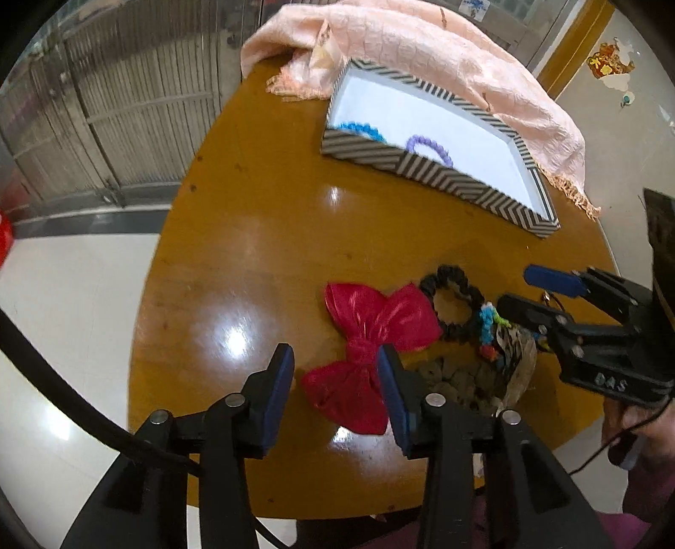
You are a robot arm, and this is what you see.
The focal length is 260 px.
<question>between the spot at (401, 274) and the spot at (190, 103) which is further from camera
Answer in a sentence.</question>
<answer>I think the spot at (190, 103).</answer>
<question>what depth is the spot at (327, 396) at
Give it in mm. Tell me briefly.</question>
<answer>Depth: 147 millimetres.</answer>
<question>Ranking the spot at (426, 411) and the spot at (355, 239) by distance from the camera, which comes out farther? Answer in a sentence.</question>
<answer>It's the spot at (355, 239).</answer>
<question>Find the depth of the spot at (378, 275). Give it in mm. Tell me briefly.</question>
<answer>About 206 millimetres from the camera.</answer>
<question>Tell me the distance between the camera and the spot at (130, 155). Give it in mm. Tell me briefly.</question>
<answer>Roughly 758 millimetres.</answer>
